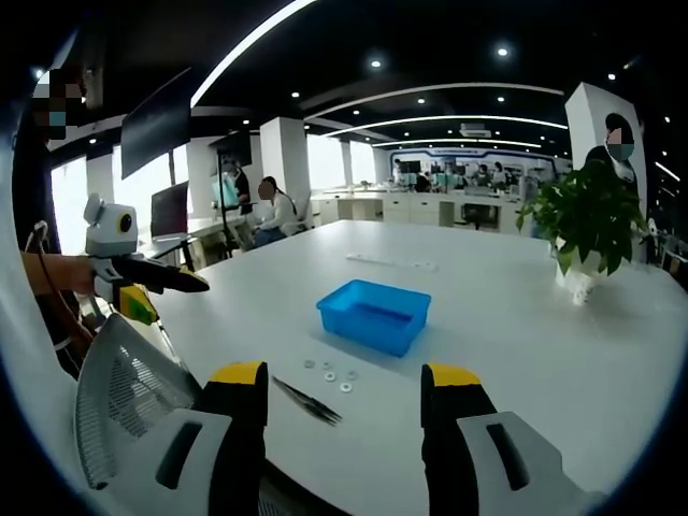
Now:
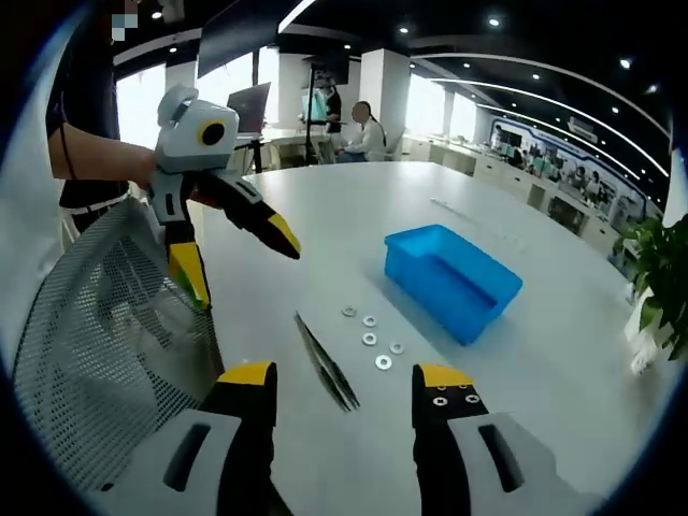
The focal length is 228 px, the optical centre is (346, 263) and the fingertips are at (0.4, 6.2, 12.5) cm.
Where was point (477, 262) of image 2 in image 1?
[393, 296]
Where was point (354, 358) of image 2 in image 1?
[324, 391]
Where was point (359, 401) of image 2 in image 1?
[340, 415]
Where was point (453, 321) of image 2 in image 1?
[386, 344]
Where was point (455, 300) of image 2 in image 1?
[382, 329]
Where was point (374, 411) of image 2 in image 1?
[354, 419]
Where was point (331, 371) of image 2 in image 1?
[313, 404]
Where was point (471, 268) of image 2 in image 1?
[389, 302]
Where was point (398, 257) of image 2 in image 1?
[331, 315]
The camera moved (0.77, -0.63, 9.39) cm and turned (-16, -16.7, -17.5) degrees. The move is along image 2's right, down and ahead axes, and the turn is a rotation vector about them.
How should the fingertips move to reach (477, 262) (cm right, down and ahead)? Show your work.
Match in image 1: (393, 296)
Lens distortion: too large to triangulate
Depth ≈ 29.0 cm
Right of the camera ≈ 19.1 cm
Down from the camera ≈ 0.0 cm
Offset = (right, down, depth) − fingertips = (19.1, 0.0, 29.0) − (0.4, 6.2, 12.5) = (18.7, -6.2, 16.5) cm
Between the fingers? no
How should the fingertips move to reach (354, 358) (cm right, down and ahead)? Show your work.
Match in image 1: (324, 391)
Lens distortion: too large to triangulate
Depth ≈ 20.4 cm
Right of the camera ≈ 0.8 cm
Down from the camera ≈ 9.1 cm
Offset = (right, down, depth) − fingertips = (0.8, 9.1, 20.4) − (0.4, 6.2, 12.5) = (0.4, 2.9, 7.9) cm
Between the fingers? no
